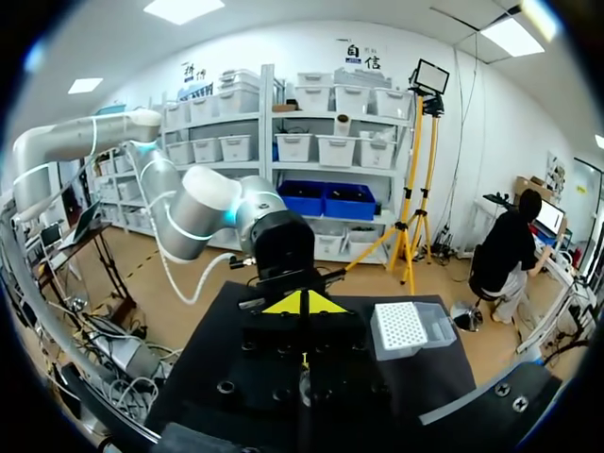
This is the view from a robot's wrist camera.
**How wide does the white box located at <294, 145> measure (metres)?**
0.24 metres

